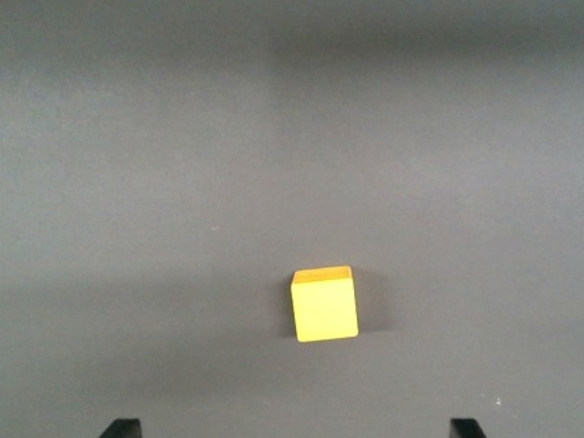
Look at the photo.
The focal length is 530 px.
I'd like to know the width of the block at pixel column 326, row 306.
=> 5.2 centimeters.
